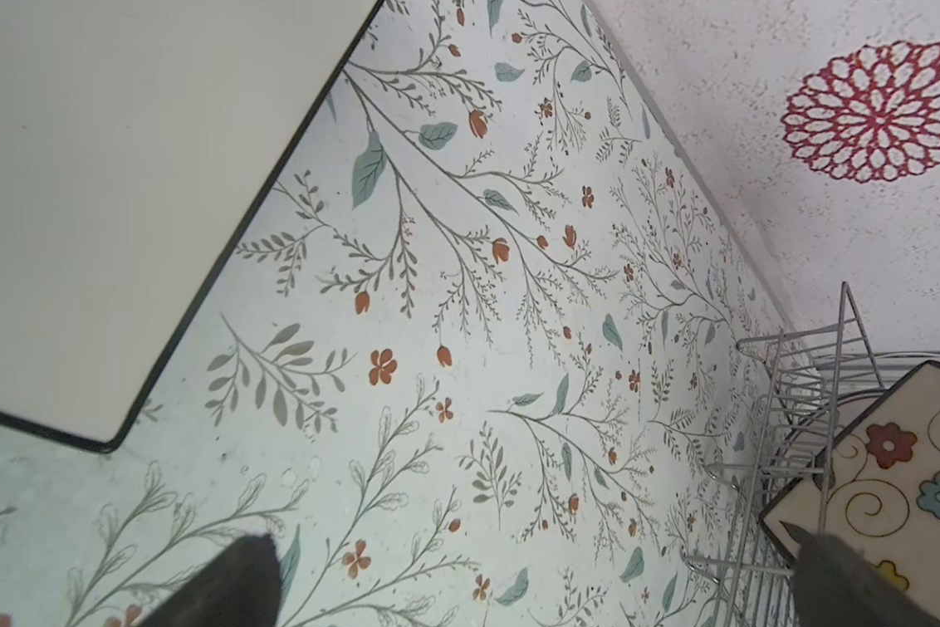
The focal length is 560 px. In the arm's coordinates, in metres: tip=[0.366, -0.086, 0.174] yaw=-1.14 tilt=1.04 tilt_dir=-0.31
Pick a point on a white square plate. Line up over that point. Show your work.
White square plate: pixel (3, 82)
Going straight down, the gripper lands at: (173, 473)
Gap right in the picture ~ -0.063 m
Gap up in the picture ~ 0.118 m
Picture right, in the arm's axes = (cos(yaw), sin(yaw)) = (cos(-1.14), sin(-1.14)) = (0.418, -0.909)
Picture up, in the arm's axes = (-sin(yaw), cos(yaw)) = (0.909, 0.418)
Move = gap right * picture right + gap up * picture up = -0.063 * (0.418, -0.909) + 0.118 * (0.909, 0.418) = (0.081, 0.107) m
New position = tip + move = (0.366, -0.086) + (0.081, 0.107) = (0.447, 0.021) m
Length of the move = sqrt(0.081**2 + 0.107**2) = 0.134 m
Lined up before moving (within 0.02 m)? 0.134 >= 0.02, so no
